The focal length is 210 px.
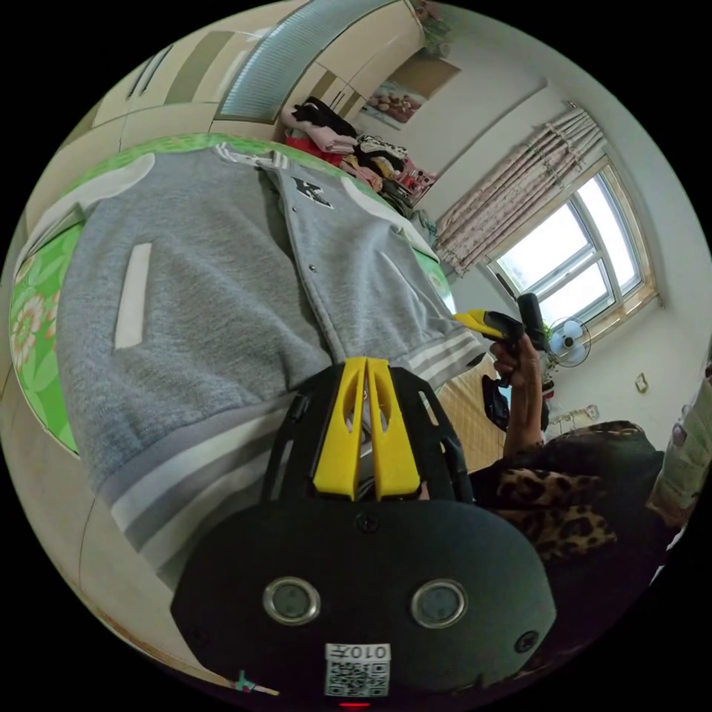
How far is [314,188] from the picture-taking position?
385 millimetres

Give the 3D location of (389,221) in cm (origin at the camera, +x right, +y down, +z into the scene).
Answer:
(8.8, -39.2, 49.5)

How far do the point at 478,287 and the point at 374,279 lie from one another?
8.159ft

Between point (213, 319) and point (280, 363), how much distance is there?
0.229ft

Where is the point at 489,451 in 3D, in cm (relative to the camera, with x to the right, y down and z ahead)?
(74.1, 49.6, 97.2)

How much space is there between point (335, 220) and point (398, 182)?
2.114 meters

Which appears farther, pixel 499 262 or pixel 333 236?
pixel 499 262

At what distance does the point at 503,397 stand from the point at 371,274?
1448 mm

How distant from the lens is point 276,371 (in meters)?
0.160

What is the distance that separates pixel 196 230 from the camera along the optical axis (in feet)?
0.567

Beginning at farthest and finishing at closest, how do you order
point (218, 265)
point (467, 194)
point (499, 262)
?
point (499, 262)
point (467, 194)
point (218, 265)

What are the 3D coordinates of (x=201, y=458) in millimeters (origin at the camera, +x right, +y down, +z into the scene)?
(-99, 60, 101)

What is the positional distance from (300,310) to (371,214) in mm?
460

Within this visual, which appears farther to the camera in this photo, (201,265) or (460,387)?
(460,387)

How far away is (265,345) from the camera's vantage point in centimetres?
15.4

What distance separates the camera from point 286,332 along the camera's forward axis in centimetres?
16.3

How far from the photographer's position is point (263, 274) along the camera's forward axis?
0.647 ft

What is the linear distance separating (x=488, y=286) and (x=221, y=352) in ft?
8.987

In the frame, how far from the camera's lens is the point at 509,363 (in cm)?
29.3

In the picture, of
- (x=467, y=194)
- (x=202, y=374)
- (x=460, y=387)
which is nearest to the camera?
(x=202, y=374)

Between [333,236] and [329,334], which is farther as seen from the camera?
[333,236]

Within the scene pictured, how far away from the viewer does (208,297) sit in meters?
0.150

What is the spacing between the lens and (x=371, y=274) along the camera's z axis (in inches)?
11.70
